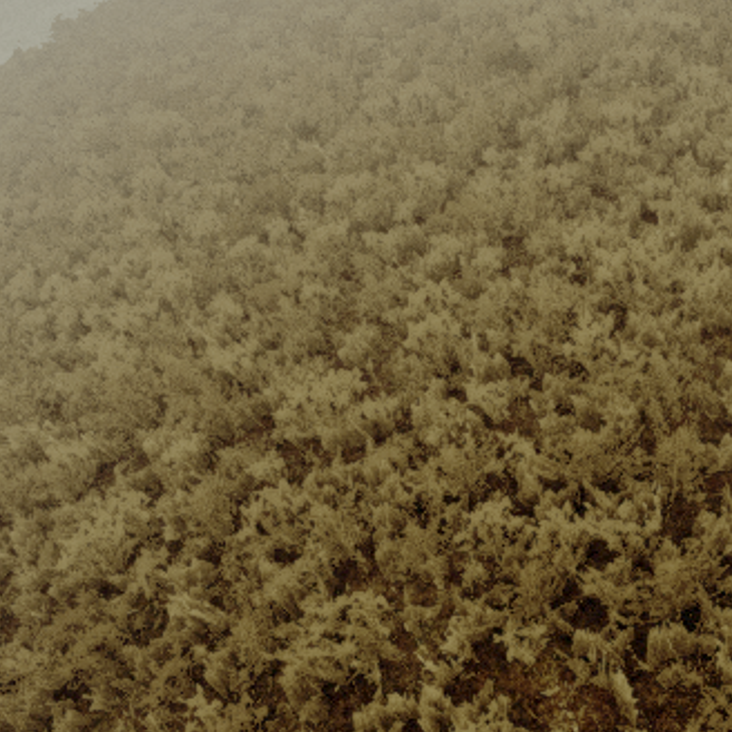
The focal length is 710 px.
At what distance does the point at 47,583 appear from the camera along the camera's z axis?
6.91m

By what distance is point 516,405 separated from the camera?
21.0 ft

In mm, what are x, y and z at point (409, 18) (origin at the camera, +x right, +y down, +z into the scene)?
(886, -6935, 13581)

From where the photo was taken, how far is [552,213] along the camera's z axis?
782 centimetres

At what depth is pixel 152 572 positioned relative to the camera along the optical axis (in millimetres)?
6082

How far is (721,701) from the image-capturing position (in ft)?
12.6

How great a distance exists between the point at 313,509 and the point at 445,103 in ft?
23.1

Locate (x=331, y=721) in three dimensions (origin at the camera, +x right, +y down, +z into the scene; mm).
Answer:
(-208, 2377, 5124)

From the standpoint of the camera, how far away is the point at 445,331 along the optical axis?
6739mm

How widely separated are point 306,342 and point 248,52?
1029 cm

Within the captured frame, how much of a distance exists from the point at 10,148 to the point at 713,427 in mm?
14448

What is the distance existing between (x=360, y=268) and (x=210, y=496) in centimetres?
326

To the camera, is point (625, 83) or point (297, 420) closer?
point (297, 420)

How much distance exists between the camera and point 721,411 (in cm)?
552

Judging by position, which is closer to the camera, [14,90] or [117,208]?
[117,208]

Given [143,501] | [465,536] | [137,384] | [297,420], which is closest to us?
[465,536]

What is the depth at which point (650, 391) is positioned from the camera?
5710 mm

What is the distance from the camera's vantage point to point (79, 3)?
2894 cm

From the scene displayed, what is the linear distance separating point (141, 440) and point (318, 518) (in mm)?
2740

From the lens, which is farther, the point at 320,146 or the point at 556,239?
the point at 320,146

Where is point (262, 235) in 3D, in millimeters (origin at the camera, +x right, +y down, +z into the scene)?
(-1385, -1820, 9749)

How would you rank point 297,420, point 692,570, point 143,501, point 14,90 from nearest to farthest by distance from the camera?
point 692,570
point 297,420
point 143,501
point 14,90

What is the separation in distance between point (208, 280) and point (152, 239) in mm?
1860
